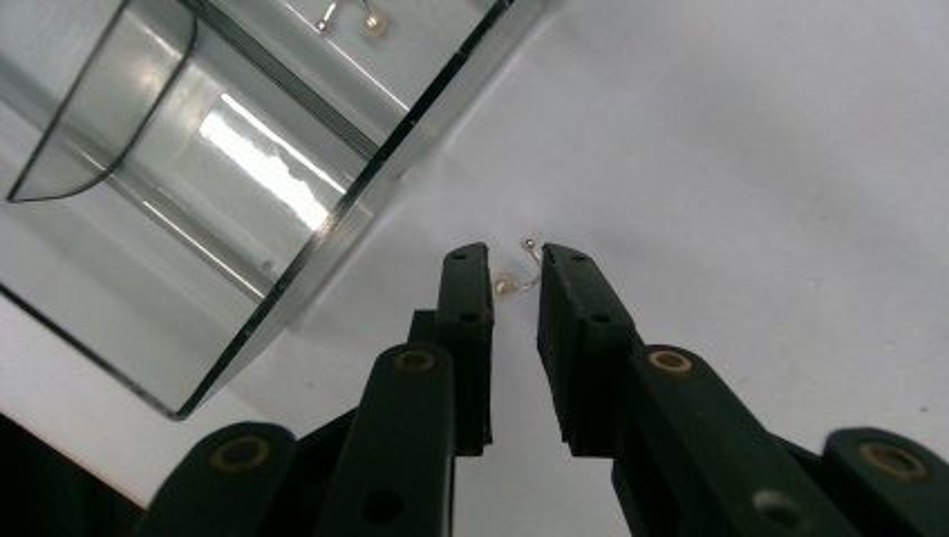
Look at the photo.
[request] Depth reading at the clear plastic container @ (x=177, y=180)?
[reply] about 126mm
